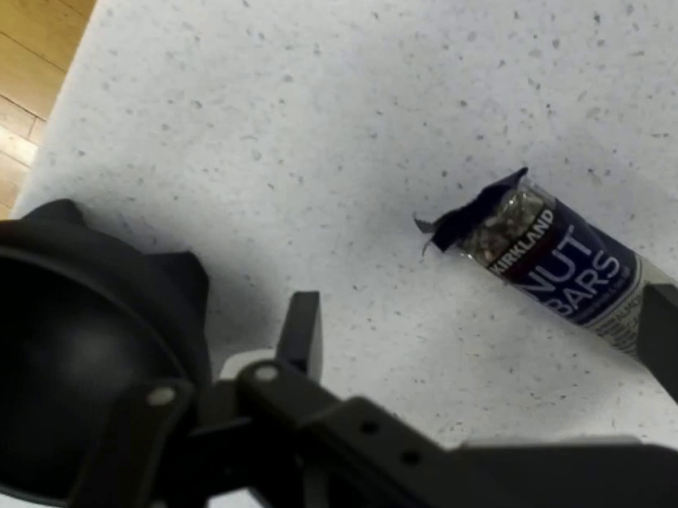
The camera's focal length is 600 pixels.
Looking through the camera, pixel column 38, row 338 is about 0.234 m away.
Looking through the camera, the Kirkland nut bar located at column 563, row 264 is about 0.204 m away.
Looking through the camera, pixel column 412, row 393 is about 0.265 m away.
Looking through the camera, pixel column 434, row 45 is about 0.192 m away.
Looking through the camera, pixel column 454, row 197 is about 0.217 m away.
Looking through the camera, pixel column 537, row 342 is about 0.244 m away.
